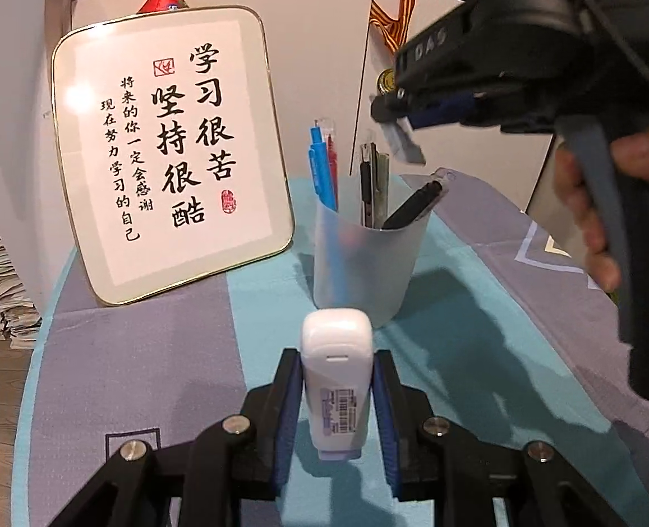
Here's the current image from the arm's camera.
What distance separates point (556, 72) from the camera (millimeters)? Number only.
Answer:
83
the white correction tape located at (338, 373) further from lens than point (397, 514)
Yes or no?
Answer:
No.
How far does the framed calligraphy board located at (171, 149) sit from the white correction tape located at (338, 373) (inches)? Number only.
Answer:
9.1
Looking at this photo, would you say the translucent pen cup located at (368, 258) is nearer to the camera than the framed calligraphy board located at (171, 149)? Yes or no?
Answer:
Yes.
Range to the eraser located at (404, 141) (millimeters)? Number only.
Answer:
190
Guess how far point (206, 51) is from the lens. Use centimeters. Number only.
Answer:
24.5
